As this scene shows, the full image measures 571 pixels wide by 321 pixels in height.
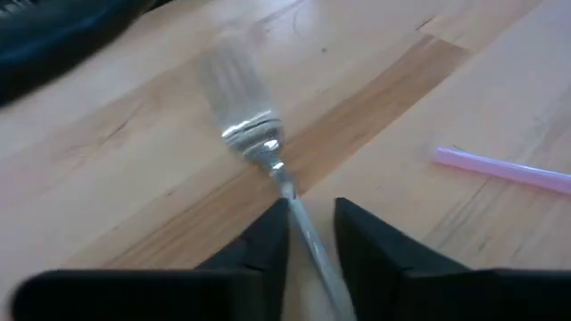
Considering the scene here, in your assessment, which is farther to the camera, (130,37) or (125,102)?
(130,37)

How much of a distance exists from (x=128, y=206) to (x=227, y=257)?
0.074 m

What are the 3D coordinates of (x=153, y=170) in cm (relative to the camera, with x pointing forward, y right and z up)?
(12.6, -5.9, -0.3)

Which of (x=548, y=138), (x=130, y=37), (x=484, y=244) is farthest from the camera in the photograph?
(x=130, y=37)

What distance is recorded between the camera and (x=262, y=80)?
15.9cm

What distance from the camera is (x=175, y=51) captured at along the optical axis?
195 mm

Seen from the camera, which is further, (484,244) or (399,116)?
(399,116)

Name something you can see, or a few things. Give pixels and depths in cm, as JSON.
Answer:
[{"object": "shiny silver fork", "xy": [243, 138], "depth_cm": 13.0}, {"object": "pink straw", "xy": [504, 168], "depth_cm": 11.3}]

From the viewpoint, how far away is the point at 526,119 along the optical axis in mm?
127

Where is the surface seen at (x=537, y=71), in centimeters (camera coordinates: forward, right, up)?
(14.3, 12.5, 4.6)

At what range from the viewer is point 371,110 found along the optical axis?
141 mm

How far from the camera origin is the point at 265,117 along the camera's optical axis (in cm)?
13.9

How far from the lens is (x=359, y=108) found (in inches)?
5.59

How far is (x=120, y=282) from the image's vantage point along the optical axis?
3.5 cm

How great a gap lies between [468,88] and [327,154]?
8.2 cm

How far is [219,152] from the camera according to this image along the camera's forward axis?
12.9cm

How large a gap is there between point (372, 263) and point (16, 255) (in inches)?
5.34

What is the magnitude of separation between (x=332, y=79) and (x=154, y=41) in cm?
13.7
